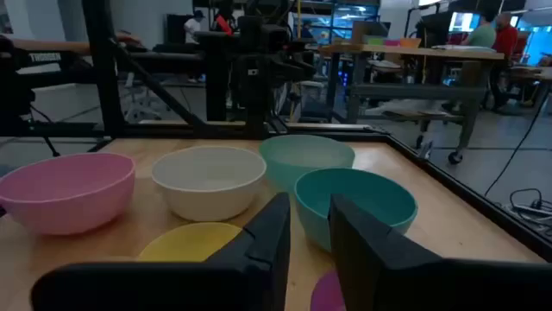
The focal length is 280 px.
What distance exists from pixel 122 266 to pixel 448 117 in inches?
104.60

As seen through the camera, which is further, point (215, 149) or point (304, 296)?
point (215, 149)

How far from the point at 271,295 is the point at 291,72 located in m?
0.516

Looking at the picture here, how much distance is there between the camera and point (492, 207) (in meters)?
0.434

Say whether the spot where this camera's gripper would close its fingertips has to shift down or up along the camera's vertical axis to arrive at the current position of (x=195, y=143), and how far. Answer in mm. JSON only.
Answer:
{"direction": "up", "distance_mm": 50}

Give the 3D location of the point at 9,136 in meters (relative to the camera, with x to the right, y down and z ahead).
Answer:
(-0.666, -0.051, 0.688)

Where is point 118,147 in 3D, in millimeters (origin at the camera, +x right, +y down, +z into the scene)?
(-369, -22, 645)

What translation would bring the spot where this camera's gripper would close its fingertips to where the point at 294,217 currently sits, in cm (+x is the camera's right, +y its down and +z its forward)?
(1.5, 7.2, 31.0)

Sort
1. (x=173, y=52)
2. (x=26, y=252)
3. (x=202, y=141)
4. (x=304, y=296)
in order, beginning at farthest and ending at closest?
(x=173, y=52) → (x=202, y=141) → (x=26, y=252) → (x=304, y=296)

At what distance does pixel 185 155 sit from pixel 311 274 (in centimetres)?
29.4

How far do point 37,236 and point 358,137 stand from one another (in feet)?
2.264

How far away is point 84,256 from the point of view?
32.3cm

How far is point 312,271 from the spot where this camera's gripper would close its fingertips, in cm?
24.3

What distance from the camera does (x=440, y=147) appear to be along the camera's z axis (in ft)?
8.742

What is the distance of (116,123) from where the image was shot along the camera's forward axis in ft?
2.272

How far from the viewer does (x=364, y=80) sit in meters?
2.094

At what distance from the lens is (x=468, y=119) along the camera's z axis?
229.4cm

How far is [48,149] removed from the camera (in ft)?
2.259

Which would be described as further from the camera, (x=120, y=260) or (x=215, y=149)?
(x=215, y=149)

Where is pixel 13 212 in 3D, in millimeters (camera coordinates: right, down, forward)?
(-299, 63, 313)

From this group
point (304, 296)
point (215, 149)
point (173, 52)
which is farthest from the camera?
point (173, 52)

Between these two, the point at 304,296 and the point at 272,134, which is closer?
the point at 304,296

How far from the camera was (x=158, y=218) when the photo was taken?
0.400 m

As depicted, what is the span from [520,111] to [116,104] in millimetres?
5208

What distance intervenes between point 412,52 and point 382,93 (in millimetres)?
328

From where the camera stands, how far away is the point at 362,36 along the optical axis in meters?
2.013

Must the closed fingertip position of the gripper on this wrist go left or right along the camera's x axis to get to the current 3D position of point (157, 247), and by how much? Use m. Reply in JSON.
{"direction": "left", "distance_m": 0.143}
